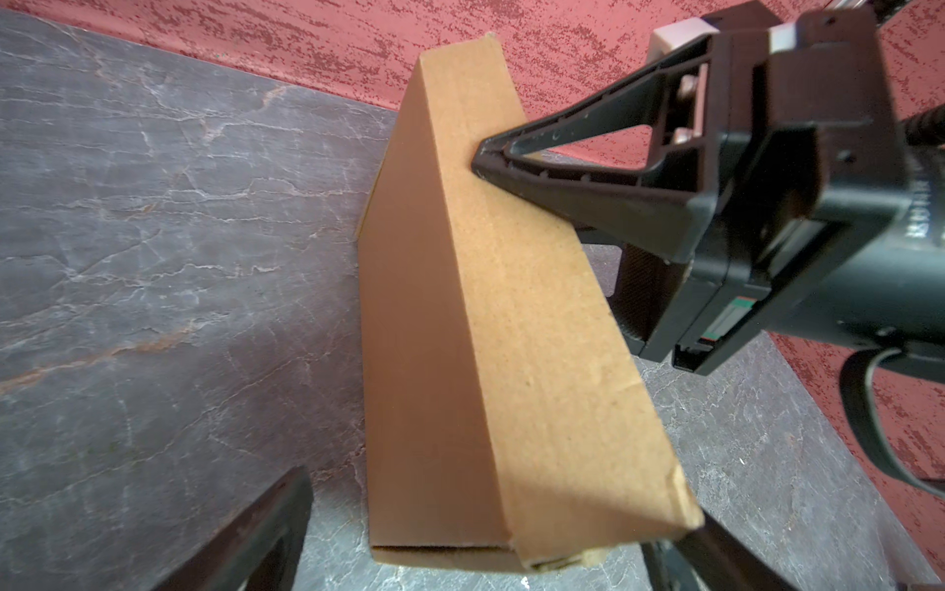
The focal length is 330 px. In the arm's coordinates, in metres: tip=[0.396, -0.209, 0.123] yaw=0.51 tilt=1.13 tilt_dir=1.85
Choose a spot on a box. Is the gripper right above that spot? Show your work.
Box: pixel (523, 464)
Spot straight below the gripper: (465, 486)
Gap right in the image ≈ 0.004 m
Gap up in the image ≈ 0.001 m
Image right, in the arm's axes = (cos(yaw), sin(yaw)) = (cos(0.51), sin(0.51)) = (0.873, 0.488)
Image up, in the arm's axes = (-sin(yaw), cos(yaw)) = (-0.488, 0.873)
Move = gap right × image right + gap up × image up = 0.004 × (0.873, 0.488) + 0.001 × (-0.488, 0.873) = (0.003, 0.003) m
Goal = tip + move = (0.396, -0.209) + (0.003, 0.003) = (0.399, -0.206) m
Distance to move = √(0.003² + 0.003²) = 0.004 m
Lined up (within 0.02 m)? 0.004 < 0.02, so yes
